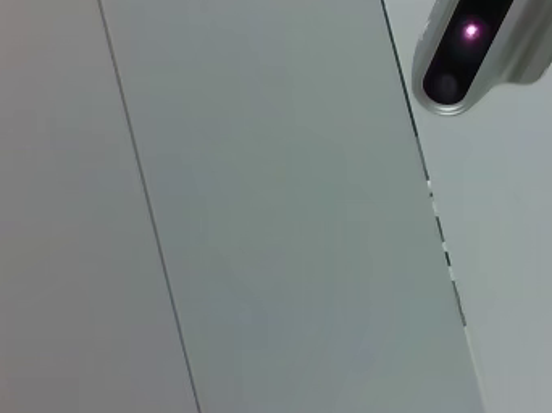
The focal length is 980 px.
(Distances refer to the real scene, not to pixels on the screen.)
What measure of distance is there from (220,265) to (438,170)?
1.180 feet

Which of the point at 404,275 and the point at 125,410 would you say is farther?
the point at 404,275

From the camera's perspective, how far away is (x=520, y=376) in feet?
3.143

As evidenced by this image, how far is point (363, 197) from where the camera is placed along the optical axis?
85.5cm

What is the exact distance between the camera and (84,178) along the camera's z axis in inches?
23.24

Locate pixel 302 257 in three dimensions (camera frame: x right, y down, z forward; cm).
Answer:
(2.1, 4.0, 76.5)

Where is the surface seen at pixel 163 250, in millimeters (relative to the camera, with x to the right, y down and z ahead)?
(-73, 29, 639)

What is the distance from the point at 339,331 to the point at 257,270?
11.1 centimetres

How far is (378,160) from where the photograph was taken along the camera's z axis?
888 millimetres

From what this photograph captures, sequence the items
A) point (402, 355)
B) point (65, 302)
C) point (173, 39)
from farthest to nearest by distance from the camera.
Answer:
point (402, 355), point (173, 39), point (65, 302)

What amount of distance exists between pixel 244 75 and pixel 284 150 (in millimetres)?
69

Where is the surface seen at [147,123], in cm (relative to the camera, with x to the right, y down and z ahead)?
(-8.5, -5.5, 64.7)

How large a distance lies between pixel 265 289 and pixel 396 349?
0.616 feet

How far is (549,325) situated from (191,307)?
1.408 ft

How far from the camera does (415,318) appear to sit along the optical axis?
0.892 metres

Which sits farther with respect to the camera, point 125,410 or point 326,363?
point 326,363

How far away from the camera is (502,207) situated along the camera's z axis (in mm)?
944

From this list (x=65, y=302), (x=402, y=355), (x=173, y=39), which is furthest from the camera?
(x=402, y=355)

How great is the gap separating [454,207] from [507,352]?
0.150 m

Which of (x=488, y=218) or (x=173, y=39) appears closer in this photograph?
(x=173, y=39)

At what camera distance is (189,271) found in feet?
2.149

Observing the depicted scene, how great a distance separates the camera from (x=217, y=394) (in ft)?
2.152

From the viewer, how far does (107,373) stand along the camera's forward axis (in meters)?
0.578
